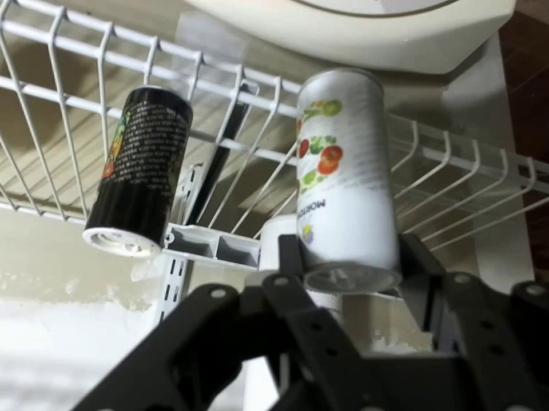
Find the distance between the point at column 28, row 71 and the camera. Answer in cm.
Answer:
About 55.3 cm
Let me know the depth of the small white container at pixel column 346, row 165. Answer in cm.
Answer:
About 16.3 cm
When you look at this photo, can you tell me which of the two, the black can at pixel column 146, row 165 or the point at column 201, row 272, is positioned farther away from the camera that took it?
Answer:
The point at column 201, row 272
